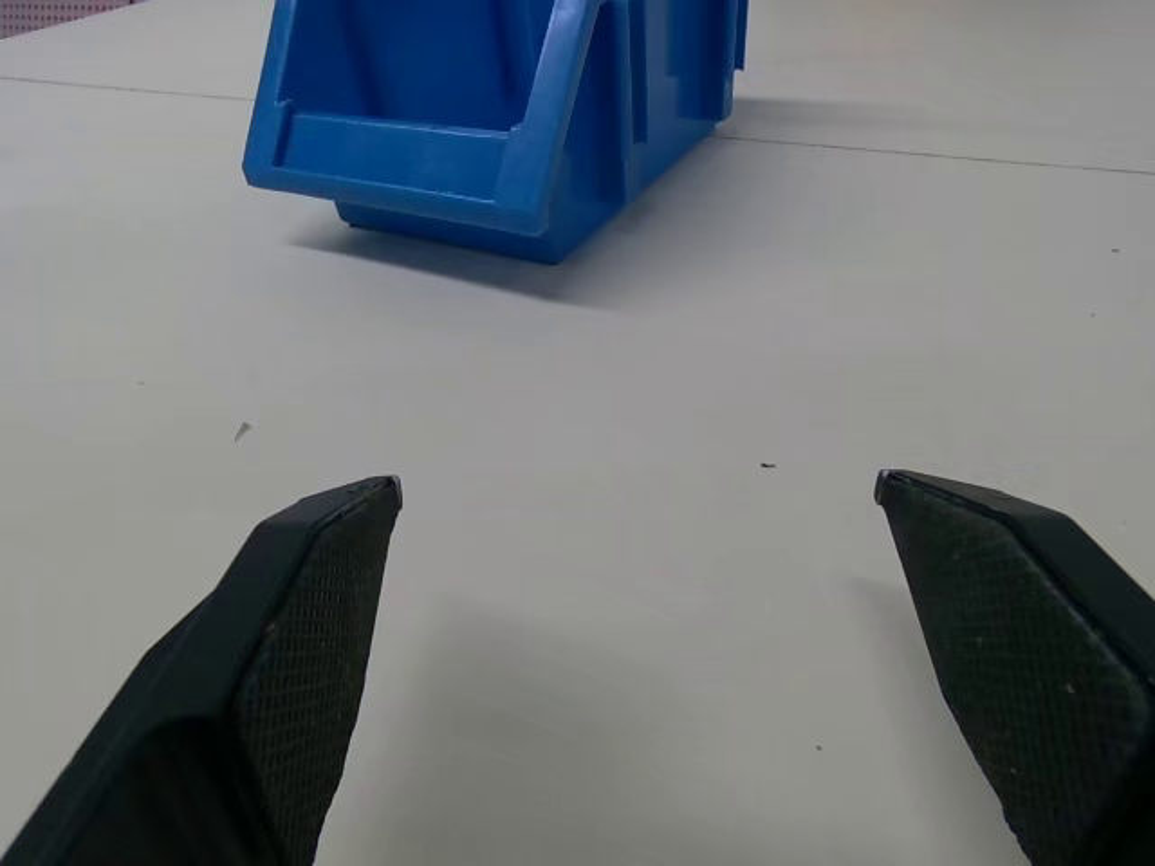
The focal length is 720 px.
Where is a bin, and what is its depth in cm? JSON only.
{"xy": [498, 154], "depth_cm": 19.7}
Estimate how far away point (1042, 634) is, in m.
0.067
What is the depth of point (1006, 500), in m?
0.082
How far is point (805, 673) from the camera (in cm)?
11.3
